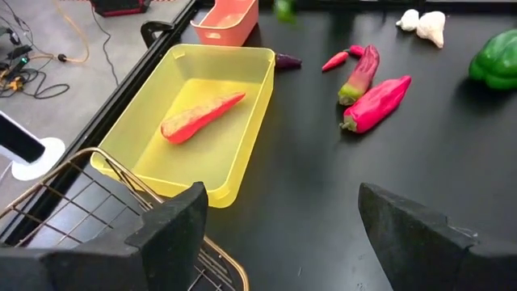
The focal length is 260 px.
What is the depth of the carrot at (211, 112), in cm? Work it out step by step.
True size ≈ 14.3 cm
Edge pixels: (164, 136), (244, 96)
Apparent size = √((244 − 164)² + (136 − 96)²) = 89 px
Distance = focal length × true size / apparent size = 260 × 14.3 / 89 = 41.8 cm
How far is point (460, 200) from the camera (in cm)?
30.6
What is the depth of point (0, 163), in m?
1.542
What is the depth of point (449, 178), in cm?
32.3
